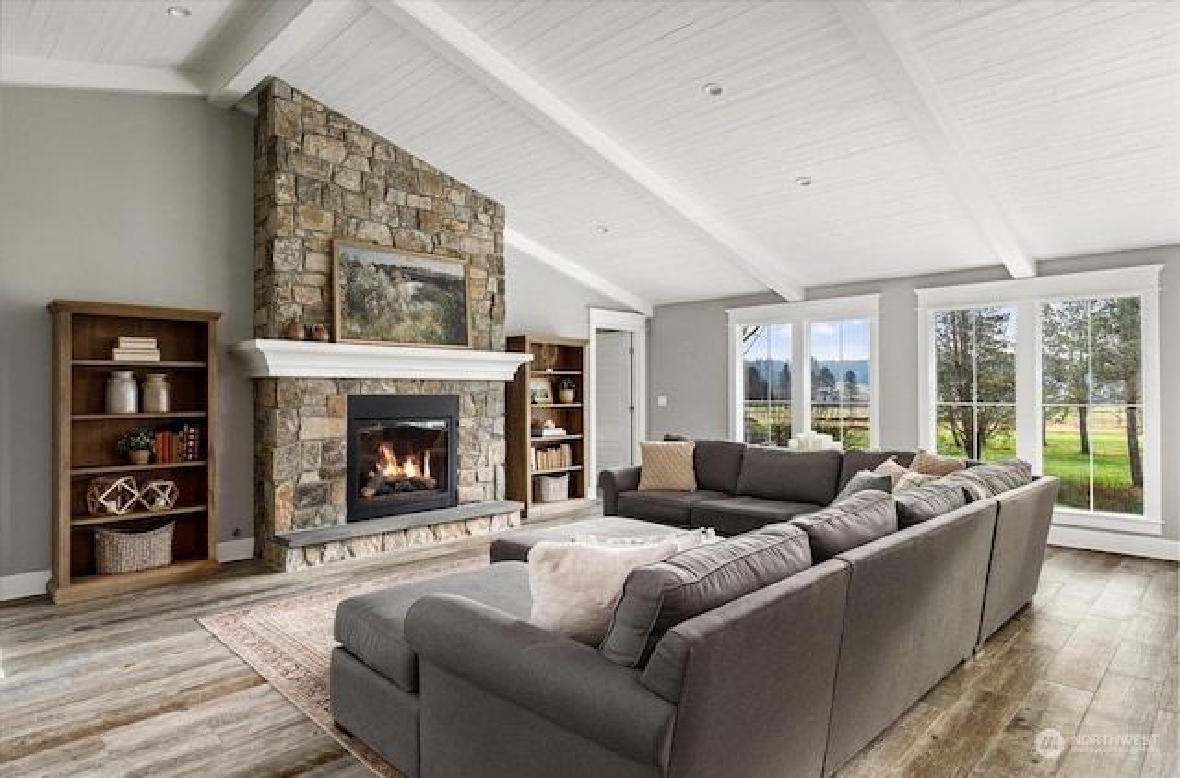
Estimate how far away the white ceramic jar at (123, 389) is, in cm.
436.7
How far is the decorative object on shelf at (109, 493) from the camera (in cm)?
438.7
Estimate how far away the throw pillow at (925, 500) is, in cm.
287.7
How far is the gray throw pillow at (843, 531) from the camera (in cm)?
240.2
